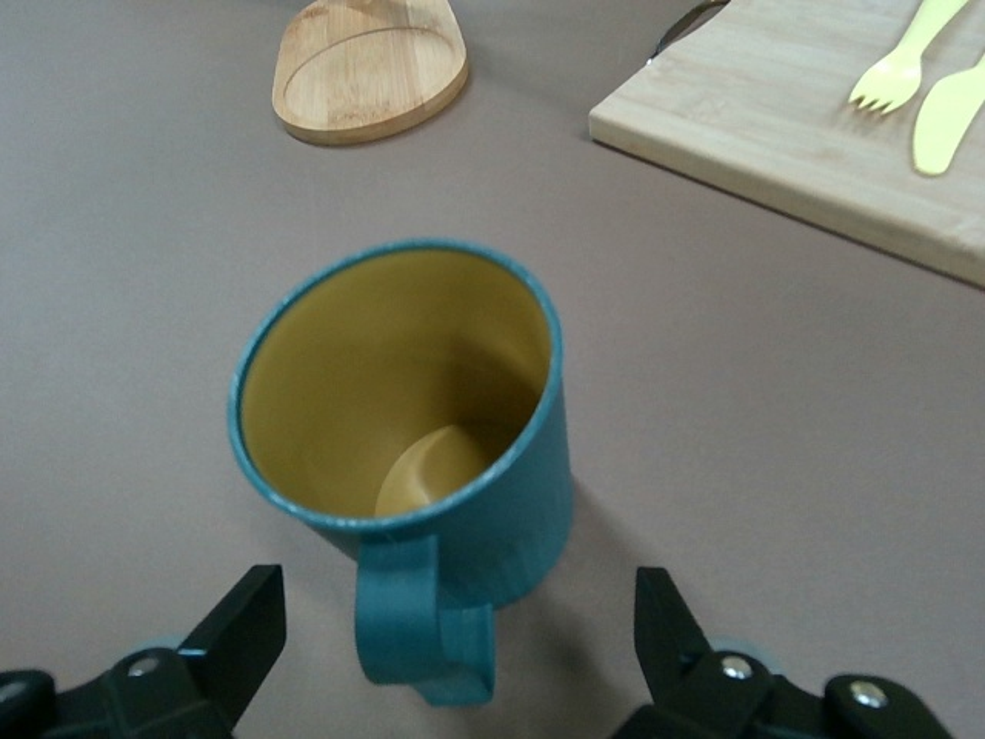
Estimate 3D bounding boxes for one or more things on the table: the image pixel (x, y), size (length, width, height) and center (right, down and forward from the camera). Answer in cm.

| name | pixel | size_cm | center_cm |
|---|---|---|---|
| blue mug | [404, 404] | [9.4, 7.9, 9.7] | [-2.0, 3.3, 17.7] |

